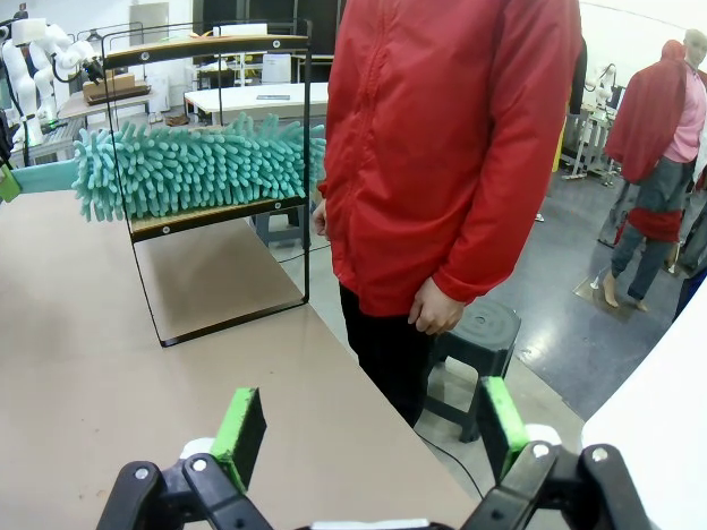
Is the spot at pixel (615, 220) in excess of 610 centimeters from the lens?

No.

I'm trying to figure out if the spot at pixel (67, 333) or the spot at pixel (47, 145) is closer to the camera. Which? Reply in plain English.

The nearer one is the spot at pixel (67, 333).

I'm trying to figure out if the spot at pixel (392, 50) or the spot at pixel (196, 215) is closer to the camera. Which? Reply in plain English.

That's the spot at pixel (196, 215).

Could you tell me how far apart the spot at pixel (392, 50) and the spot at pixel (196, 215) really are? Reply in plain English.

Somewhere around 34.0 centimeters.

